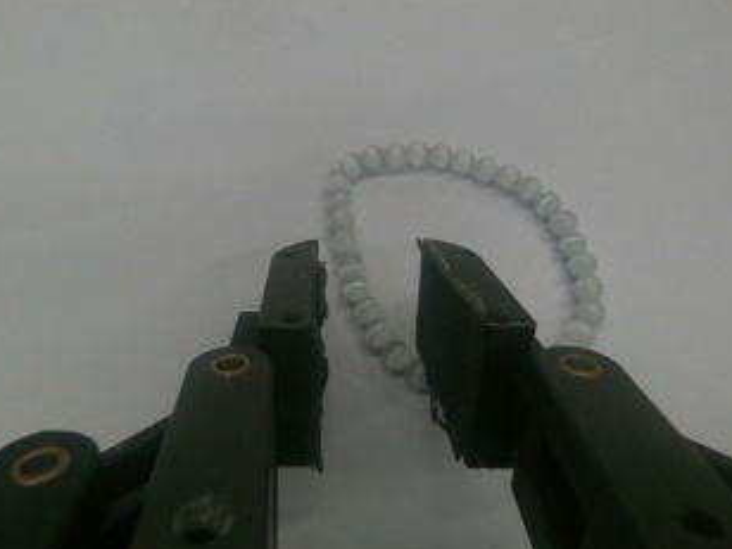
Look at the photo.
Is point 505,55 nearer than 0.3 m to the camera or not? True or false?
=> True.
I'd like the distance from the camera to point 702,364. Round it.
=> About 0.12 m.
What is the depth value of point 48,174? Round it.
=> About 0.13 m.
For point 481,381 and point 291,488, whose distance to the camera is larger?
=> Point 291,488.
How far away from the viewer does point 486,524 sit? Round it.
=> About 0.10 m.
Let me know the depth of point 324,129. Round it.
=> About 0.14 m.
